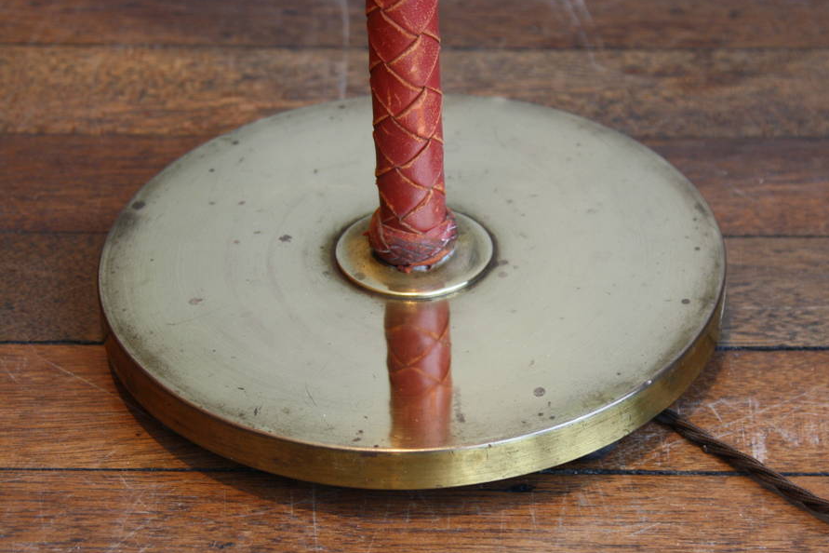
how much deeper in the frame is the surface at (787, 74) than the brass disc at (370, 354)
24.0 cm
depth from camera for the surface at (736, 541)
67.2 cm
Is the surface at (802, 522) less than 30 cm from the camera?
no
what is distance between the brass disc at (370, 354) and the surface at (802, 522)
15.9 cm
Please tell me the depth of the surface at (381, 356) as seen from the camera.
68.7 cm
